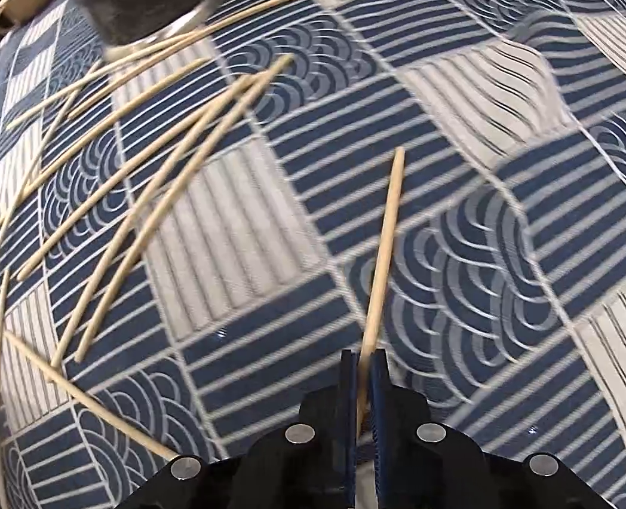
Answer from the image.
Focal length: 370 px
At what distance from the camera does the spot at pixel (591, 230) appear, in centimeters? 12.3 centimeters
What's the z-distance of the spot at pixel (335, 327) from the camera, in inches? 5.3 inches
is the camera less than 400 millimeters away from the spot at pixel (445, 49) yes
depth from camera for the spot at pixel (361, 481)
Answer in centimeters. 11.4 centimeters
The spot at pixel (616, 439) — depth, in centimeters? 9.5 centimeters
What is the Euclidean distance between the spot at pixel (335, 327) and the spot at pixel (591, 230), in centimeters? 11.6 centimeters
